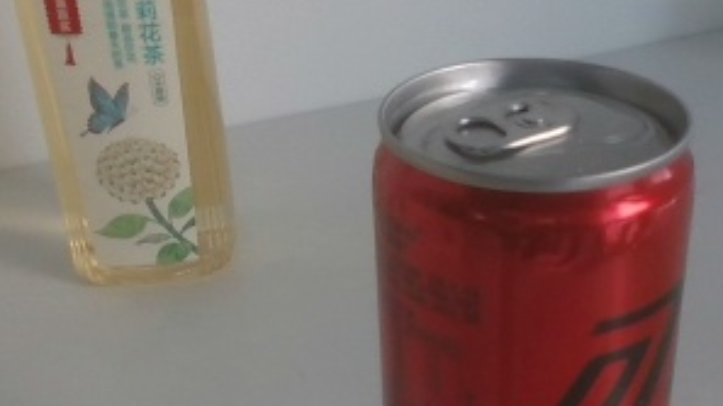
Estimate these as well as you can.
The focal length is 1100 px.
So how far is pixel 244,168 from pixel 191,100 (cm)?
About 12.3 centimeters.
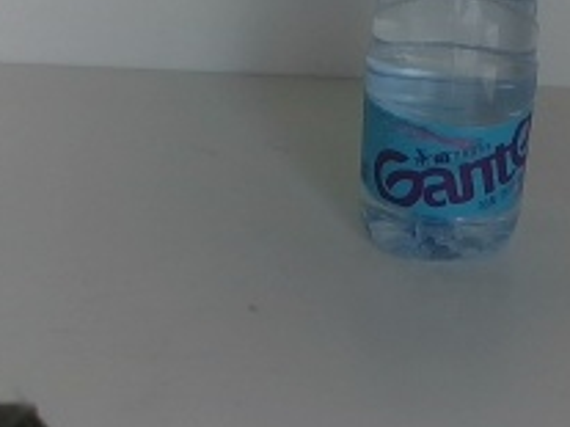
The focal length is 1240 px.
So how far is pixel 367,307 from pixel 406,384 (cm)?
About 4.8 centimeters.
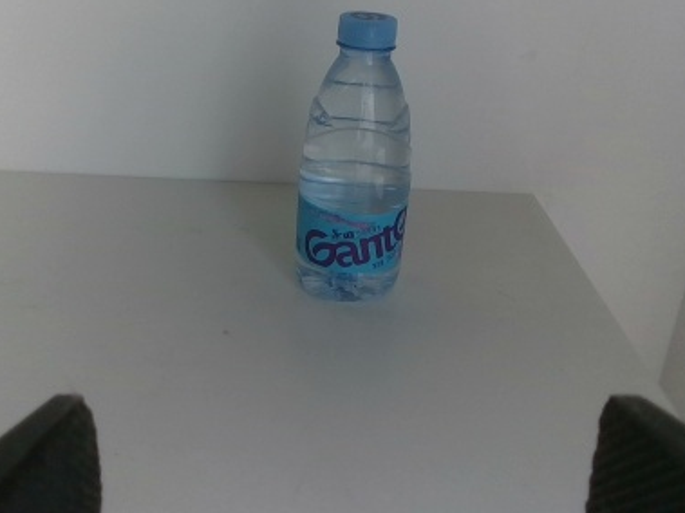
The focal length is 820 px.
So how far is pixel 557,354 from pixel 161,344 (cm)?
About 22.8 centimeters.
